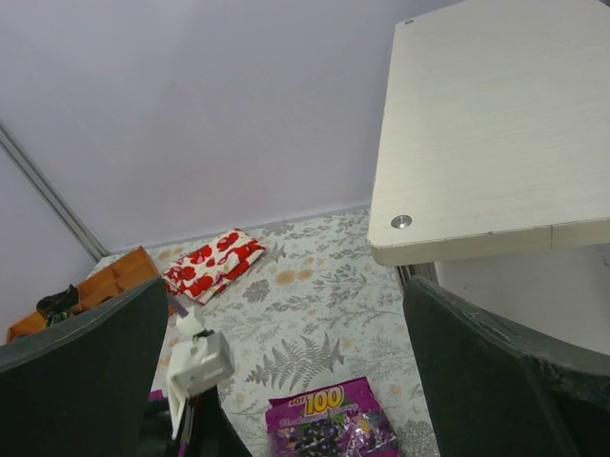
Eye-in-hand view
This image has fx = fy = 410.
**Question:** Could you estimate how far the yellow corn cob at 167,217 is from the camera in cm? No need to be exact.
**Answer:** Yellow corn cob not found.

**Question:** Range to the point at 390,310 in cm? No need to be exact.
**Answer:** 64

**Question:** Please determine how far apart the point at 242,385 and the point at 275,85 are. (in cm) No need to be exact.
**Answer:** 54

